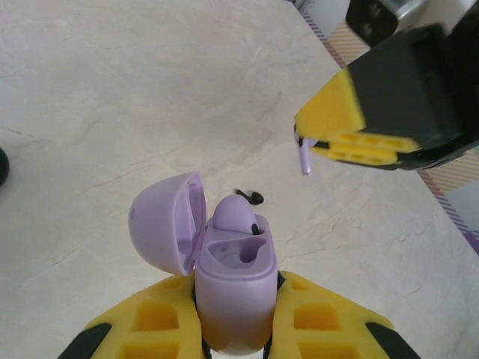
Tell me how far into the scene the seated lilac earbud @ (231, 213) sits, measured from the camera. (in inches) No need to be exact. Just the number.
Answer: 3
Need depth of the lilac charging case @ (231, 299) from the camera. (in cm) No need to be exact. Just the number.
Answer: 6
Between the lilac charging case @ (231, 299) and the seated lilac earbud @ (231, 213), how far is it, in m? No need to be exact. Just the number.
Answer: 0.03
